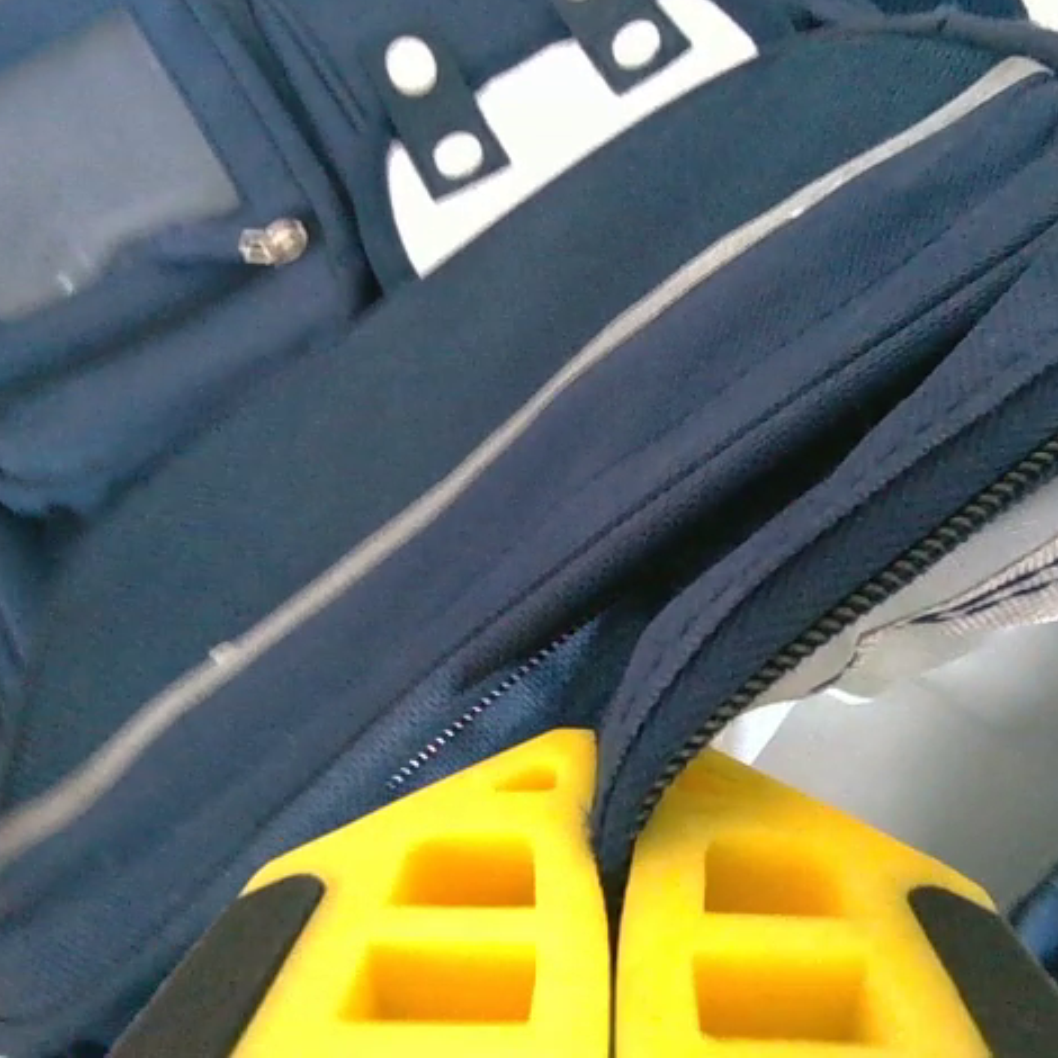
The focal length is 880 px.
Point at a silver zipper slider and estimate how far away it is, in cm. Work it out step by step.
Position in the image: (275, 246)
Edges: (242, 254), (307, 234)
Size in pixels = sqrt((307 - 242)^2 + (254 - 234)^2) = 68 px
True size: about 1.9 cm
Distance = focal length * true size / size in pixels = 880 * 1.9 / 68 = 24.6 cm
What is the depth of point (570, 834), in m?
0.071
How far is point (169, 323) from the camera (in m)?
0.245
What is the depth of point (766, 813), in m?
0.074
